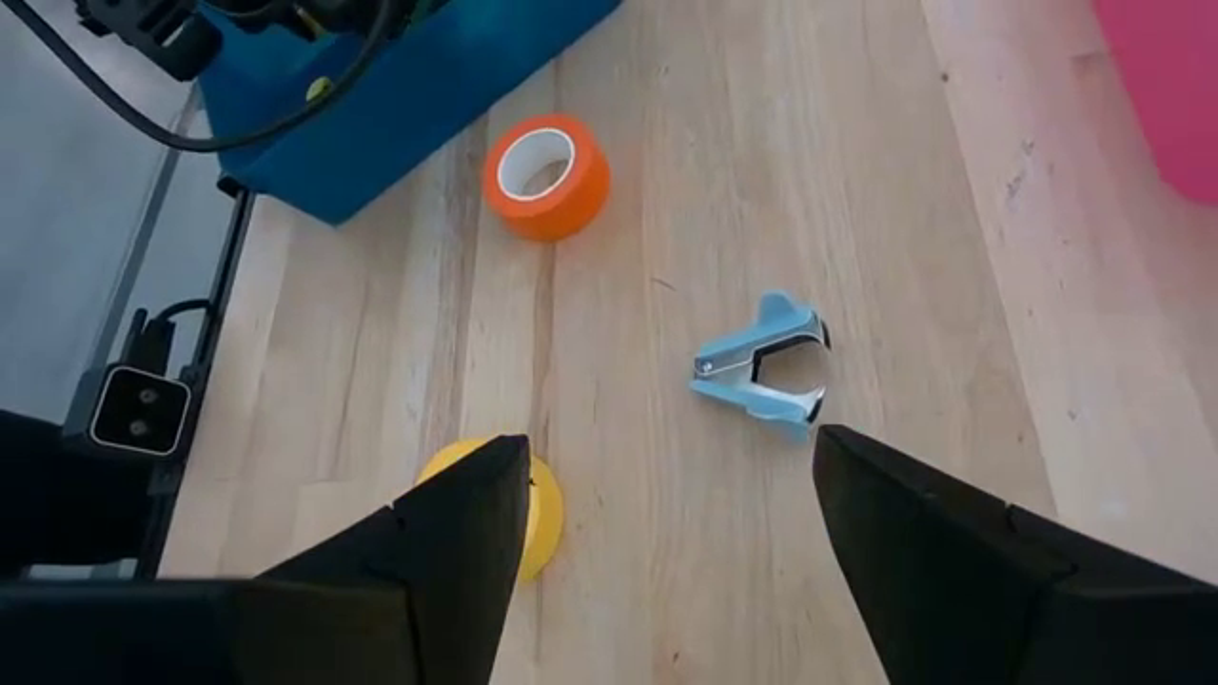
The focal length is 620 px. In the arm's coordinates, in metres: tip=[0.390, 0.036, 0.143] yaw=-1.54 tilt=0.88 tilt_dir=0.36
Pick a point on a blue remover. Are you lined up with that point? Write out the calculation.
Blue remover: at (762, 366)
Where the gripper would land if lowered straight down: (780, 553)
Gap right in the picture ≈ 0.002 m
Gap up in the picture ≈ 0.073 m
Picture right, in the arm's axes = (cos(yaw), sin(yaw)) = (cos(-1.54), sin(-1.54)) = (0.031, -1.000)
Picture up, in the arm's axes = (-sin(yaw), cos(yaw)) = (1.000, 0.031)
Move = gap right × picture right + gap up × picture up = 0.002 × (0.031, -1.000) + 0.073 × (1.000, 0.031) = (0.073, 0.000) m
New position = tip + move = (0.390, 0.036) + (0.073, 0.000) = (0.463, 0.036) m
Length of the move = √(0.073² + 0.000²) = 0.073 m
Lined up (within 0.02 m)? 0.073 ≥ 0.02, so no
